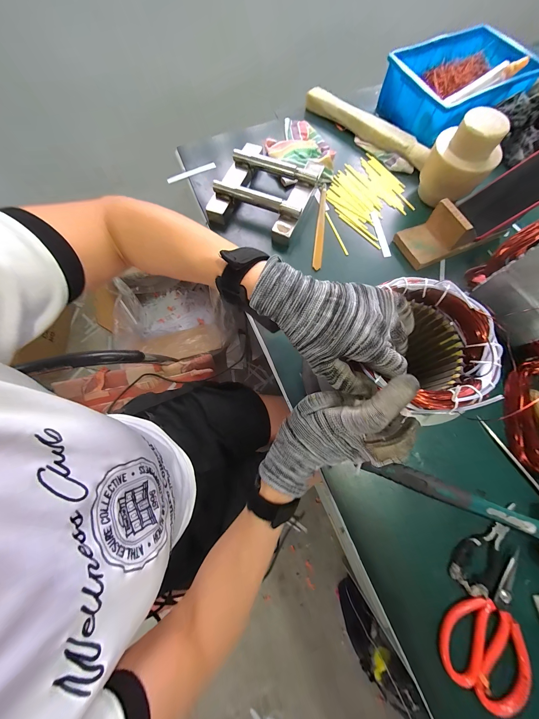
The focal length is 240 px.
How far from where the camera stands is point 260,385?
1.116 meters

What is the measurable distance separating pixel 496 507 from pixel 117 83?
5.635ft

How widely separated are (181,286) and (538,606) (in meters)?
1.183

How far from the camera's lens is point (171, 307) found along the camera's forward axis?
100.5 centimetres

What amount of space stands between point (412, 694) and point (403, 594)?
0.526m

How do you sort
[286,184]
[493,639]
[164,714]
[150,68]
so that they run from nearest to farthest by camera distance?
[164,714], [493,639], [286,184], [150,68]

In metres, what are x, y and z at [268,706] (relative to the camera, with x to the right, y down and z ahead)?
(-0.003, 1.173, 0.818)

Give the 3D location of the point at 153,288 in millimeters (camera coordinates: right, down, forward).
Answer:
(-443, -271, 926)

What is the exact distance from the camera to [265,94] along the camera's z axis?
128.0 cm

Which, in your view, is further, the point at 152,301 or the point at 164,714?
the point at 152,301

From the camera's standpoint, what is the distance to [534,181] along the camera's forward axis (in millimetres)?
520

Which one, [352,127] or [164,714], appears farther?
[352,127]

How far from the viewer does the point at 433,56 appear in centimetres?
56.4

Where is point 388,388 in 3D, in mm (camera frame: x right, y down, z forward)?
(85, 20, 173)

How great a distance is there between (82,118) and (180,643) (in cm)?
175.8

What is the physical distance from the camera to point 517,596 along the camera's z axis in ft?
0.988

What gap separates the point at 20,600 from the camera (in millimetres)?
135

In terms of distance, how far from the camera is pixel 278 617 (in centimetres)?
87.1

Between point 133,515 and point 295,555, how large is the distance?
38.03 inches

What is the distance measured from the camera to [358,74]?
1312mm

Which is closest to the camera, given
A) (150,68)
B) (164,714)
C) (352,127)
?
(164,714)

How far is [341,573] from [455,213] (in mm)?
1144
